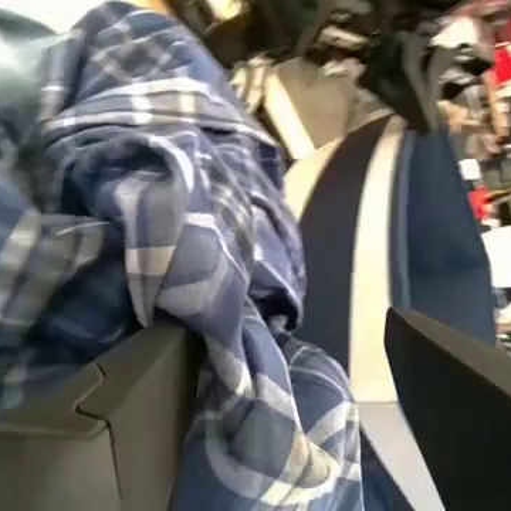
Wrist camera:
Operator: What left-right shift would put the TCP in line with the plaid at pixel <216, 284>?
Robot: 1.6 centimetres to the left, more or less.
